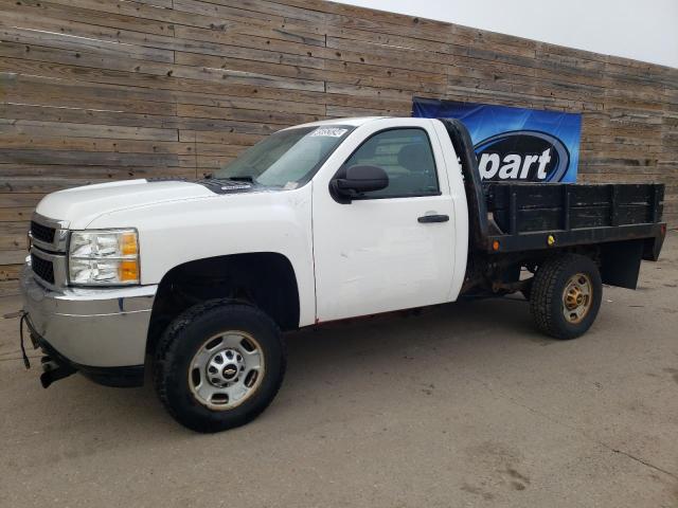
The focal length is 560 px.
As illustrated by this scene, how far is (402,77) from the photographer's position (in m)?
8.64

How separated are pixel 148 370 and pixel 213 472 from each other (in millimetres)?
1657

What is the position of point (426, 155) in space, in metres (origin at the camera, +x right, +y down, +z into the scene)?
(0.67, -0.76, 4.26)

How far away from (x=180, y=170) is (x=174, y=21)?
5.89ft

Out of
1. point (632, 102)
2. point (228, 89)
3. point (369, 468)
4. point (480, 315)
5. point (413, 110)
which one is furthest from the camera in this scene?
point (632, 102)

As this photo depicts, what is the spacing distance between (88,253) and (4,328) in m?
3.05

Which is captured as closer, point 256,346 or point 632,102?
point 256,346

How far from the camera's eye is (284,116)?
764 cm

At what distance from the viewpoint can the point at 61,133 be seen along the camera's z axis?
20.6ft

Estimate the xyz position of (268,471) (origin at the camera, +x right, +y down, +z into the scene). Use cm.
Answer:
(-37, 114, 293)

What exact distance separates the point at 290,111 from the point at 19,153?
11.0 ft

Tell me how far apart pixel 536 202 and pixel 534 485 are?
2.58 metres

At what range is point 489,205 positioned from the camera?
4.63 metres

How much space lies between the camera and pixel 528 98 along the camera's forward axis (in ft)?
33.6

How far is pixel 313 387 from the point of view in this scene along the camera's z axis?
406cm

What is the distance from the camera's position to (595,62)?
1114cm

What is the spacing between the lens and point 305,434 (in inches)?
131

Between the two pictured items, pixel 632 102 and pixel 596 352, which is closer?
pixel 596 352

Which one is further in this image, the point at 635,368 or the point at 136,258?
the point at 635,368

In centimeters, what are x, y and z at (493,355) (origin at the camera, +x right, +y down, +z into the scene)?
(132, 87, 477)

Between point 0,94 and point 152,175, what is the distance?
1755 mm

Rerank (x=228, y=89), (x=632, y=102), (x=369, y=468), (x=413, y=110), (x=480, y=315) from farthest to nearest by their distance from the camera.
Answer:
(x=632, y=102)
(x=413, y=110)
(x=228, y=89)
(x=480, y=315)
(x=369, y=468)

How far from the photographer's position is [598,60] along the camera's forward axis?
11.2 meters
